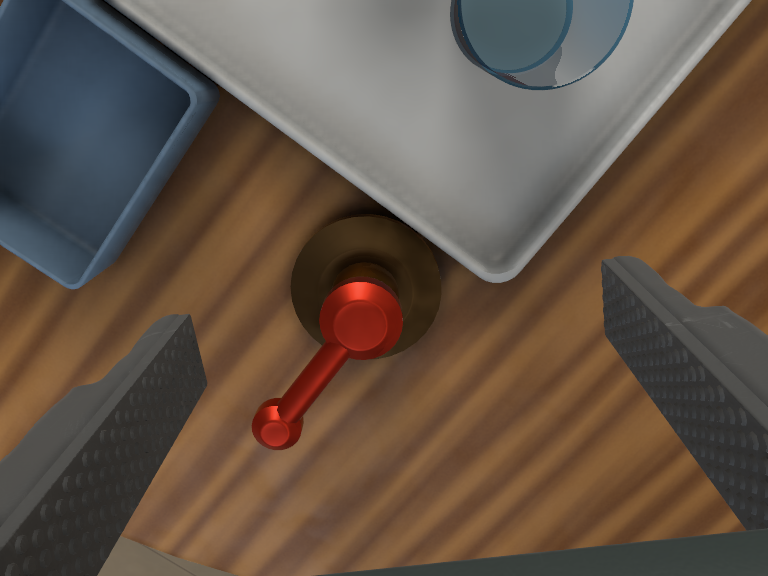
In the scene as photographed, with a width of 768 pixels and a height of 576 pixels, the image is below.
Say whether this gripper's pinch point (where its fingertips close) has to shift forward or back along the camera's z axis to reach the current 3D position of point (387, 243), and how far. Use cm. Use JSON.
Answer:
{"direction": "forward", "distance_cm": 19.4}

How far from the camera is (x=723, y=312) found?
153 millimetres

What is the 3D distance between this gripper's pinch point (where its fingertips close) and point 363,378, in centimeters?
24.3

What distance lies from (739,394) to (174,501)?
43.2 cm

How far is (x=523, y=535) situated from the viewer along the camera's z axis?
1.576 ft

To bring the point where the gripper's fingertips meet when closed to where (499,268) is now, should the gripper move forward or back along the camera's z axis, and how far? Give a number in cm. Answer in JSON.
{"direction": "forward", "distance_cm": 19.2}

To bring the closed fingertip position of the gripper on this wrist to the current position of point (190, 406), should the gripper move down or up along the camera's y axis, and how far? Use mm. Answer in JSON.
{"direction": "down", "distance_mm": 23}

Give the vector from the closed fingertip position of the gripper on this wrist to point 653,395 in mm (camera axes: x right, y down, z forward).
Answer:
(60, 15, -41)

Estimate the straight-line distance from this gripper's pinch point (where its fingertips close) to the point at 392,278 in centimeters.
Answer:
19.2

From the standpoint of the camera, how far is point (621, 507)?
47.1cm

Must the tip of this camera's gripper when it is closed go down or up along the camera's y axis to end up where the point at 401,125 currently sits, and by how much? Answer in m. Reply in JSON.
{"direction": "up", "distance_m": 0.101}

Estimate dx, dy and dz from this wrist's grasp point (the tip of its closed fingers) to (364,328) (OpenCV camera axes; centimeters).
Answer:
(-1.4, 1.0, 15.4)

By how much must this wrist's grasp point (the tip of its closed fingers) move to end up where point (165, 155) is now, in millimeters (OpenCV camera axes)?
(-115, -78, 146)

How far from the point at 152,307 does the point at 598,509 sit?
322mm

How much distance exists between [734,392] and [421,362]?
323 millimetres

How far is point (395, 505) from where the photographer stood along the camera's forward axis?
475 mm

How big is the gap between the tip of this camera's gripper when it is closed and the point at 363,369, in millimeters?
240

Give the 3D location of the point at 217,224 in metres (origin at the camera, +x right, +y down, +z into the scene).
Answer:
(-0.099, -0.038, 0.416)

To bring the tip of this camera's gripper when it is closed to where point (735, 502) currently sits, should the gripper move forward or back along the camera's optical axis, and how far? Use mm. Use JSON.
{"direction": "back", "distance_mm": 84}

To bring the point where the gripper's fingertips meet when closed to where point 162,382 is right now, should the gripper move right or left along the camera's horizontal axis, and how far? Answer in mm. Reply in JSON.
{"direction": "left", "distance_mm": 61}
